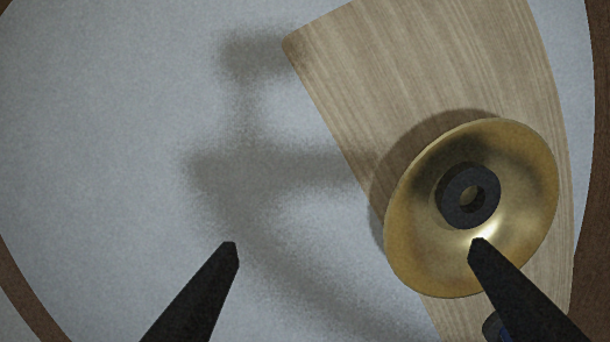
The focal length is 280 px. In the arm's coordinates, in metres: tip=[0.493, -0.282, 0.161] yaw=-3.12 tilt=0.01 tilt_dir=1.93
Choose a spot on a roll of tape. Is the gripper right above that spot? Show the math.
Roll of tape: pixel (481, 201)
Spot straight below the gripper: (342, 148)
Error right in the picture ≈ 0.150 m
Error up in the picture ≈ -0.052 m
Picture right, in the arm's axes = (cos(yaw), sin(yaw)) = (cos(-3.12), sin(-3.12)) = (-1.000, -0.022)
Picture up, in the arm's axes = (-sin(yaw), cos(yaw)) = (0.022, -1.000)
Move = error right × picture right + error up × picture up = 0.150 × (-1.000, -0.022) + (-0.052) × (0.022, -1.000) = (-0.151, 0.049) m
Target = tip + move = (0.493, -0.282) + (-0.151, 0.049) = (0.342, -0.233) m
Distance to move = √((-0.151)² + 0.049²) = 0.159 m
Lined up (within 0.02 m)? 0.159 ≥ 0.02, so no
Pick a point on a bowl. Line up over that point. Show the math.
Bowl: pixel (510, 229)
Spot straight below the gripper: (342, 148)
Error right in the picture ≈ 0.200 m
Error up in the picture ≈ -0.089 m
Picture right, in the arm's axes = (cos(yaw), sin(yaw)) = (cos(-3.12), sin(-3.12)) = (-1.000, -0.022)
Picture up, in the arm's axes = (-sin(yaw), cos(yaw)) = (0.022, -1.000)
Move = error right × picture right + error up × picture up = 0.200 × (-1.000, -0.022) + (-0.089) × (0.022, -1.000) = (-0.202, 0.085) m
Target = tip + move = (0.493, -0.282) + (-0.202, 0.085) = (0.291, -0.197) m
Distance to move = √((-0.202)² + 0.085²) = 0.219 m
Already lined up (within 0.02 m)? 0.219 ≥ 0.02, so no
